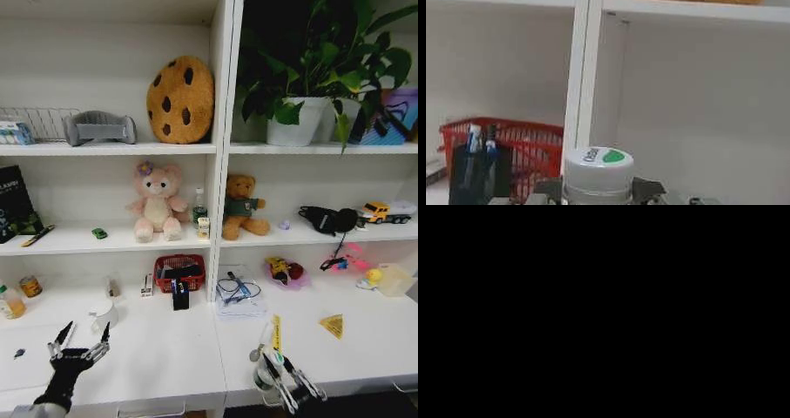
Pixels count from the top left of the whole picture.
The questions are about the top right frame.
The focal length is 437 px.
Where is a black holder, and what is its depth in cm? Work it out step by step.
Pixel: (472, 182)
Endpoints: (450, 182), (510, 185)
Size in pixels = sqrt((510 - 450)^2 + (185 - 182)^2) = 60 px
True size ≈ 8.8 cm
Depth = focal length * true size / size in pixels = 437 * 8.8 / 60 = 64.1 cm
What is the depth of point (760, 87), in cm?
76.9
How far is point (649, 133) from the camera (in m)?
0.829
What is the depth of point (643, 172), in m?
0.830
